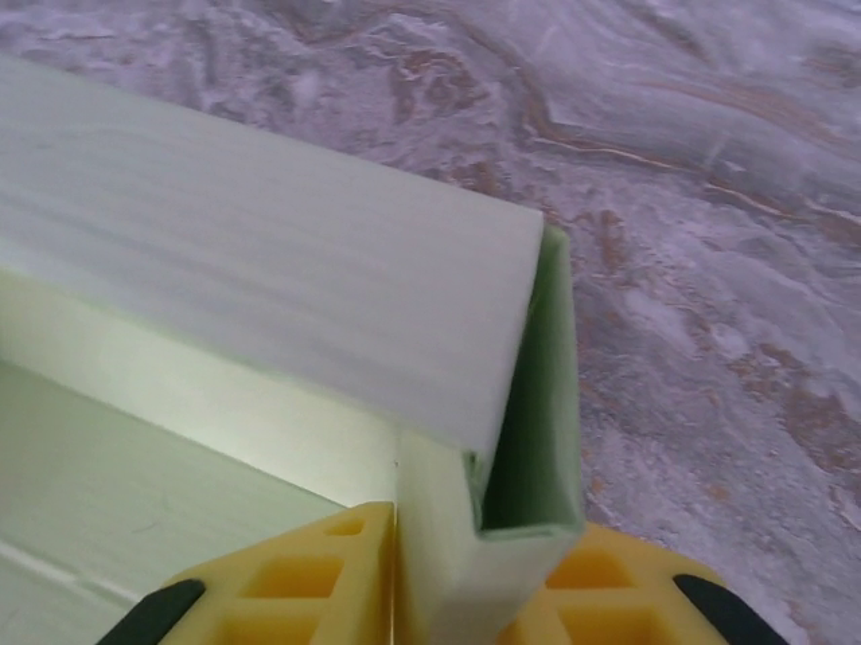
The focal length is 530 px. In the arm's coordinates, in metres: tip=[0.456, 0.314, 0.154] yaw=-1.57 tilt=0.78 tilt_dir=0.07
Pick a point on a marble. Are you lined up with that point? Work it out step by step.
Marble: pixel (682, 133)
Where the gripper would land if lowered straight down: (438, 521)
Gap right in the picture: about 0.118 m
Gap up in the picture: about 0.176 m
Picture right, in the arm's axes = (cos(yaw), sin(yaw)) = (cos(-1.57), sin(-1.57)) = (0.001, -1.000)
Picture up, in the arm's axes = (-sin(yaw), cos(yaw)) = (1.000, 0.001)
Move = gap right * picture right + gap up * picture up = 0.118 * (0.001, -1.000) + 0.176 * (1.000, 0.001) = (0.176, -0.118) m
Target = tip + move = (0.456, 0.314) + (0.176, -0.118) = (0.632, 0.196) m
Distance to move = sqrt(0.176^2 + (-0.118)^2) = 0.212 m
Lined up (within 0.02 m)? 0.212 >= 0.02, so no
